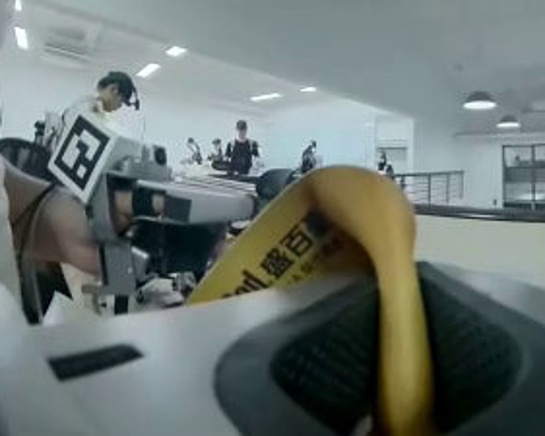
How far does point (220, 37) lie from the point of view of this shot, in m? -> About 2.894 m.
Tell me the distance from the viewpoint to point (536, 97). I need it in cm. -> About 399.3 cm.
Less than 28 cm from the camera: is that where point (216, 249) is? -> No.
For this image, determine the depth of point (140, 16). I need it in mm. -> About 2461 mm.
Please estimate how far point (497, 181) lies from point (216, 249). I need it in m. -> About 7.123 m.
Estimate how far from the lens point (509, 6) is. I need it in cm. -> About 229.0 cm.
